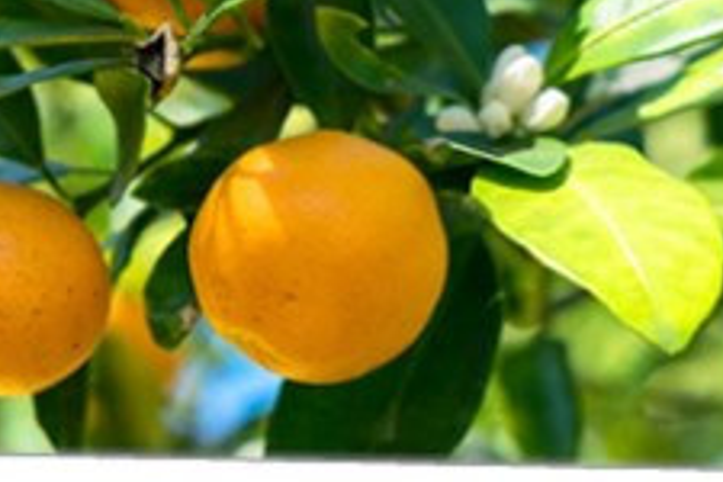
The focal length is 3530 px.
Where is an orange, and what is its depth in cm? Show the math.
Location: (319, 255)
Edge pixels: (191, 265), (445, 249)
Size in the image = √((445 - 191)² + (265 - 249)²) = 255 px
Physical size ≈ 4.6 cm
Depth = focal length × physical size / size in the image = 3530 × 4.6 / 255 = 63.7 cm
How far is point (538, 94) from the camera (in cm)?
70.9
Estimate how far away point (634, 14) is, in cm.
68.5
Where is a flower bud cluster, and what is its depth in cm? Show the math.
Location: (509, 101)
Edge pixels: (438, 126), (554, 88)
Size in the image = √((554 - 438)² + (126 - 88)²) = 122 px
Physical size ≈ 2.4 cm
Depth = focal length × physical size / size in the image = 3530 × 2.4 / 122 = 69.4 cm
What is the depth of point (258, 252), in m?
0.634
